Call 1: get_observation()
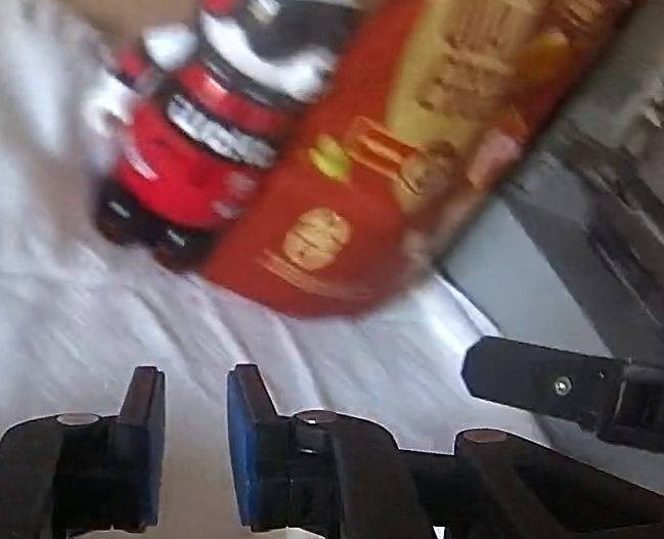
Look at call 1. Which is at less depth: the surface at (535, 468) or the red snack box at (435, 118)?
the surface at (535, 468)

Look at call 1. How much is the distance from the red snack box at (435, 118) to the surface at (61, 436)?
41.2 cm

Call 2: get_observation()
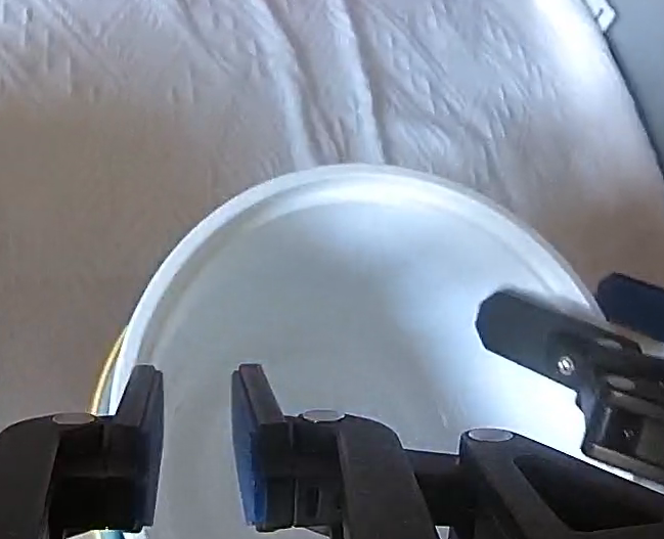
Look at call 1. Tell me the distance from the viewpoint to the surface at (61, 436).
9.5 cm

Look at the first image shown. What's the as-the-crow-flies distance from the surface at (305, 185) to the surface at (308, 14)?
12.7 cm

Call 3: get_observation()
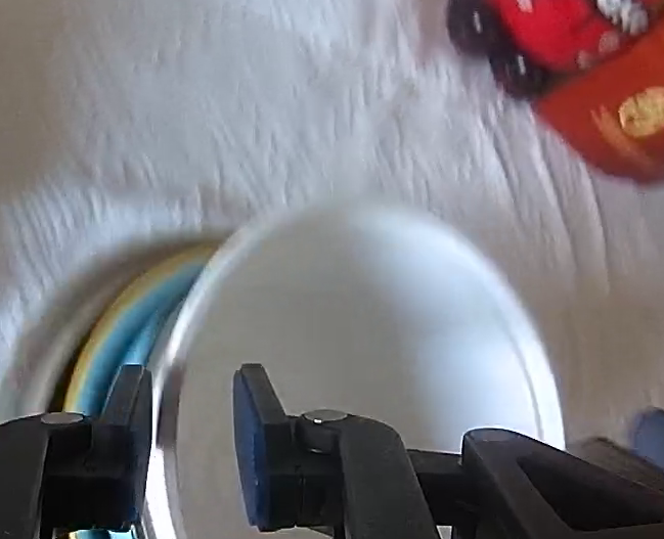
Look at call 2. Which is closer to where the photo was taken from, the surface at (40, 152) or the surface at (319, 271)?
the surface at (319, 271)

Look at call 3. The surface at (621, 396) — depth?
50.3 cm

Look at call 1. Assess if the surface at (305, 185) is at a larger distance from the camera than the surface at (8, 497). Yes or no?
yes

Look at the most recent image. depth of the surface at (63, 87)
32.0 cm

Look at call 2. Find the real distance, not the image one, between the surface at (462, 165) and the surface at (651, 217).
12.7 cm

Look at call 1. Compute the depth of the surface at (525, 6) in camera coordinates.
47.5 cm

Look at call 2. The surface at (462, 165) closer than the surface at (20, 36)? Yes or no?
no

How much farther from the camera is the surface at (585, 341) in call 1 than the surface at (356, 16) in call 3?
16.0 cm

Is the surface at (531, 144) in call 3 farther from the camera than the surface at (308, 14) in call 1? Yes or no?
yes

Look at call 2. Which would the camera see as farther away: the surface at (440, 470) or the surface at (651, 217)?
the surface at (651, 217)

